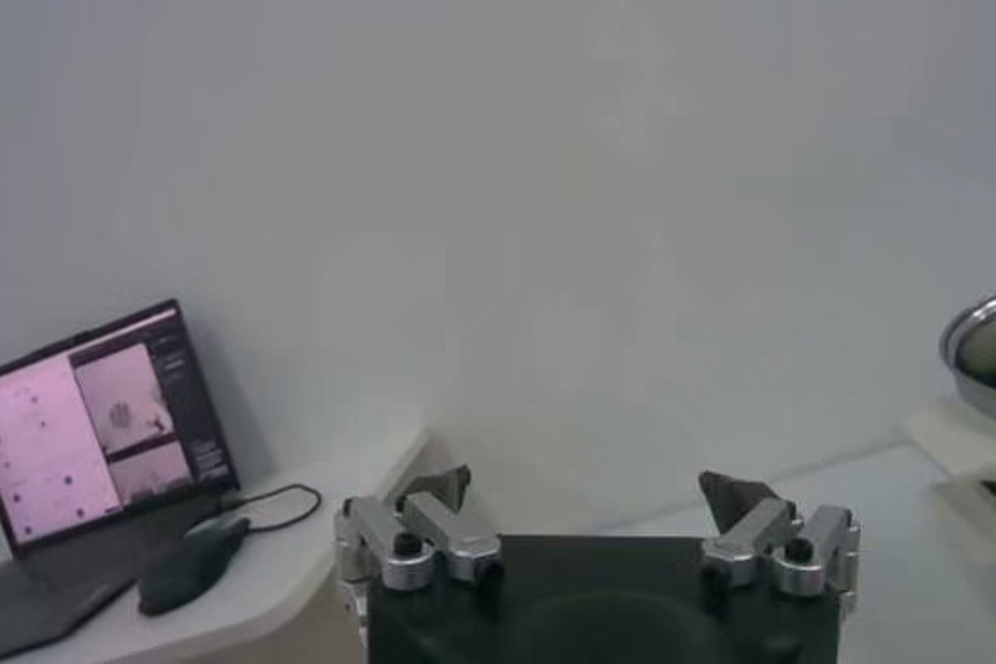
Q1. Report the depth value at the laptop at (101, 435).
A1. About 30 inches

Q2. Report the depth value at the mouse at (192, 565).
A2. About 20 inches

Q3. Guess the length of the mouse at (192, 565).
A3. About 5 inches

